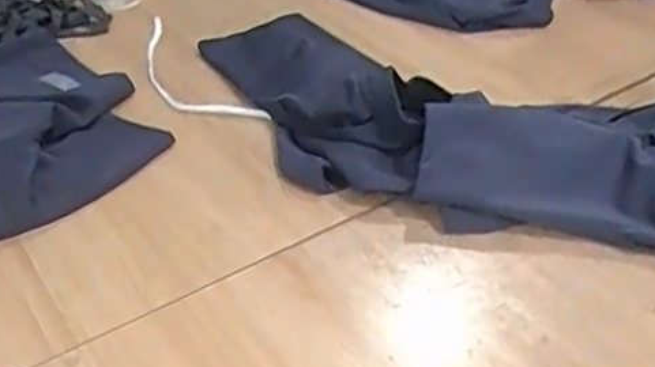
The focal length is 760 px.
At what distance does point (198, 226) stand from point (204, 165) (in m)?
0.102

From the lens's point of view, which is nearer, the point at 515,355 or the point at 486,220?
the point at 515,355

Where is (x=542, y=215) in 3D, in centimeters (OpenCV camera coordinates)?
(21.4, 3.2, 77.2)

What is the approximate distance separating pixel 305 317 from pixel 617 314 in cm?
27.8

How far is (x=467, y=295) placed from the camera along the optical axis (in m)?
0.699

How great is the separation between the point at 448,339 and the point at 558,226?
0.192 metres

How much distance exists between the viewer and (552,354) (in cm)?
65.3

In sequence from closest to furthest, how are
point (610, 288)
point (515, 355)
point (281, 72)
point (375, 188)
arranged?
point (515, 355)
point (610, 288)
point (375, 188)
point (281, 72)

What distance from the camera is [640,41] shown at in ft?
3.492

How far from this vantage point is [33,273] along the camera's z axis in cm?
70.0

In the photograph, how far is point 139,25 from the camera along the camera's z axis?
1067mm

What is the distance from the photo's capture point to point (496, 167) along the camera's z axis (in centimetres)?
78.5

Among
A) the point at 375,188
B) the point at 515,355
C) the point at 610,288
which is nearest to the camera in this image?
the point at 515,355

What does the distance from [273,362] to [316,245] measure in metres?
0.151

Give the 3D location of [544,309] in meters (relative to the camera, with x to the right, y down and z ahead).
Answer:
(0.194, 0.113, 0.691)

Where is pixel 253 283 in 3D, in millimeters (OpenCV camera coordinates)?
(-68, 92, 699)

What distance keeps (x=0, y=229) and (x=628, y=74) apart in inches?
30.74

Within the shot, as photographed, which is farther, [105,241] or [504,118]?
[504,118]

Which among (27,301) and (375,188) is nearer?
(27,301)

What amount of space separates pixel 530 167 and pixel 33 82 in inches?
23.51

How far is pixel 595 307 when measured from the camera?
0.694 m

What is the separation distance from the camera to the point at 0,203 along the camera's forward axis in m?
0.732

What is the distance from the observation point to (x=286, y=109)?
87.2 centimetres
